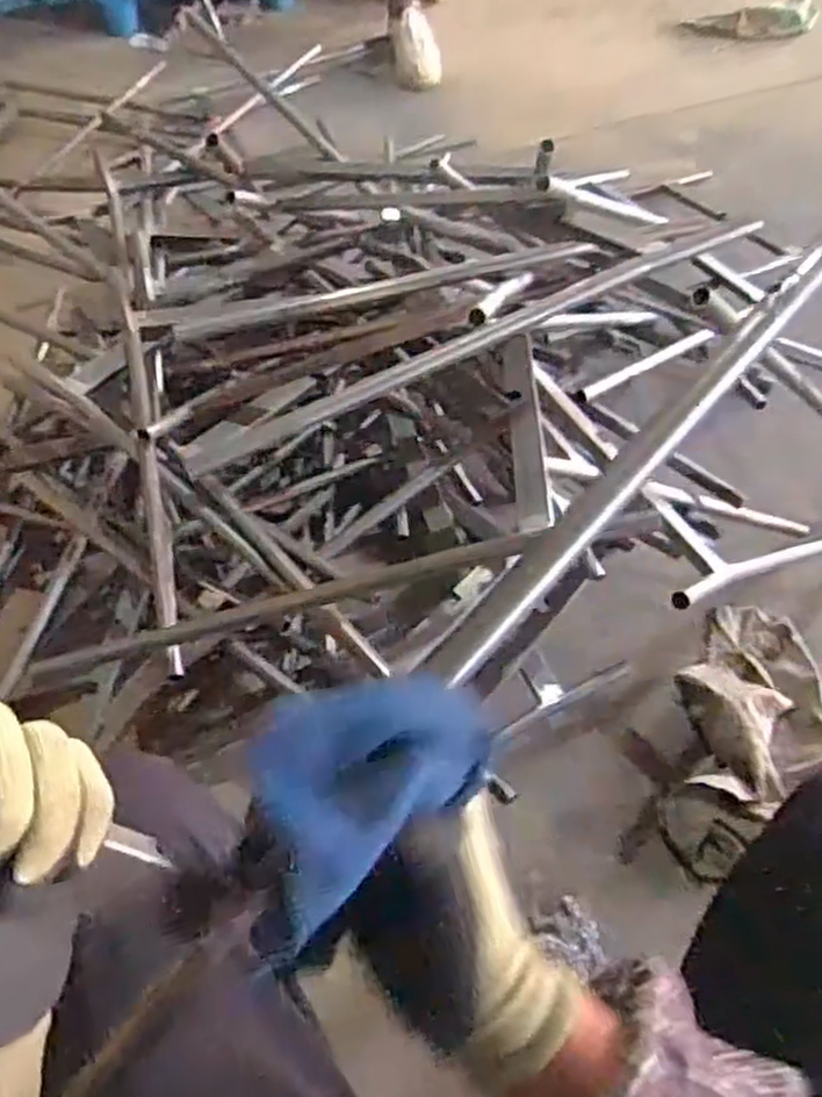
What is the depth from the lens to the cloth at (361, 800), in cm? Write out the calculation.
Edges: (255, 941), (488, 726)
True span parallel to the image plane ≈ 12.4 cm
Apparent span = sqrt((488 - 255)^2 + (941 - 726)^2) = 317 px
Focal length ≈ 850 px
Depth = focal length * true span / apparent span = 850 * 12.4 / 317 = 33.2 cm
